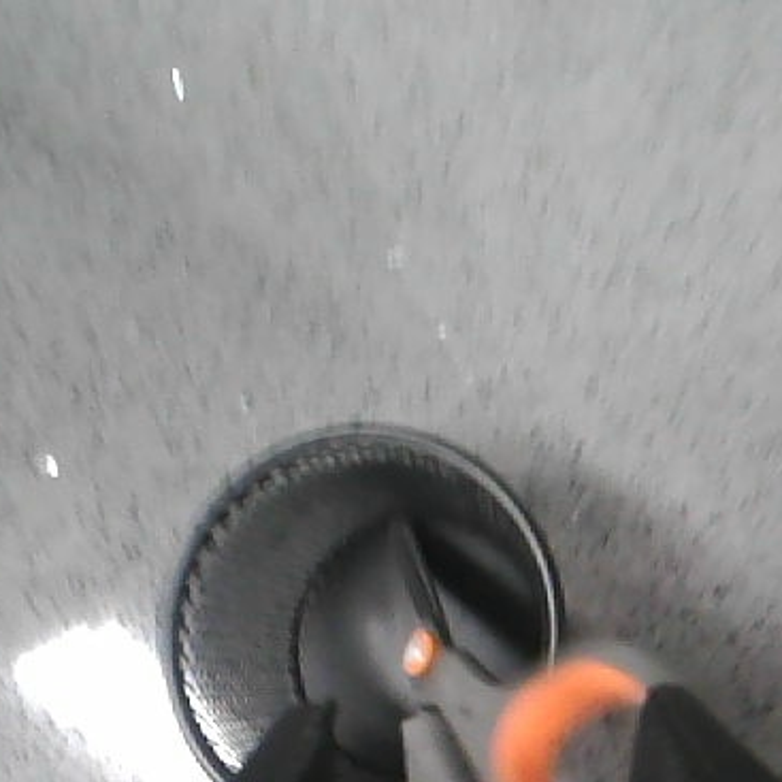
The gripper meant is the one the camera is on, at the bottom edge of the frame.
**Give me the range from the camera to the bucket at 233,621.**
About 0.249 m.

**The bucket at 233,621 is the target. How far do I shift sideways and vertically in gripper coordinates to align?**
Move the gripper 0.060 m to the left and 0.046 m down.

